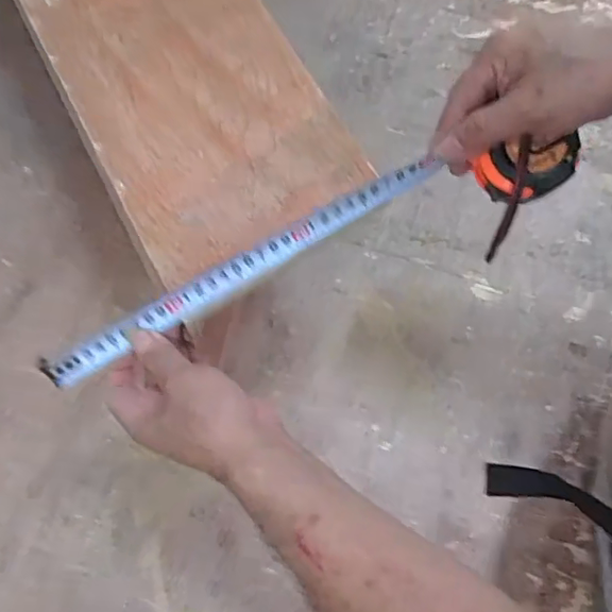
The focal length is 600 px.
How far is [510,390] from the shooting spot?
58.0 centimetres

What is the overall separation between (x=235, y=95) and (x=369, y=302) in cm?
25.0

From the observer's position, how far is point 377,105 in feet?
2.419

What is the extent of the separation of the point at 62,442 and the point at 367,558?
0.357 metres

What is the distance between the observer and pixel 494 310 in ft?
2.019

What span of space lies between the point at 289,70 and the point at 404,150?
0.269 meters

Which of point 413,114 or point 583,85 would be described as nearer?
point 583,85

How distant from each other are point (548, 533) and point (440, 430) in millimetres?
124

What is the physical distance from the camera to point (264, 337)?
1.968 feet

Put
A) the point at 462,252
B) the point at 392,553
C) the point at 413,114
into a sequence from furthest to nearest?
the point at 413,114
the point at 462,252
the point at 392,553

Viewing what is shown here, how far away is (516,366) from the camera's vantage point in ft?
1.939

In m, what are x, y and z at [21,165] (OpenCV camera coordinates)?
(-0.322, -0.159, 0.684)

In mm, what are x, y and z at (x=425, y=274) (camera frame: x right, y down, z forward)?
(126, -33, 635)

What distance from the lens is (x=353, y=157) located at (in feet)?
1.430

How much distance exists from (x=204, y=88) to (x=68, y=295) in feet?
0.904

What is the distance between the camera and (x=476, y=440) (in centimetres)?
55.9

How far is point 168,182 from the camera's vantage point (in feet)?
1.497

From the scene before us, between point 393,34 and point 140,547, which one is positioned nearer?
point 140,547

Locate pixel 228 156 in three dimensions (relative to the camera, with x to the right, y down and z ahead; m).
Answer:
(-0.058, -0.113, 0.459)

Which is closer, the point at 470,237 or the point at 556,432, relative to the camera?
the point at 556,432

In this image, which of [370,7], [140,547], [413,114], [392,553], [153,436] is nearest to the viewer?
[392,553]

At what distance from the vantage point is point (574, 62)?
34.5cm

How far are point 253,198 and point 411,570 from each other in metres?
0.268
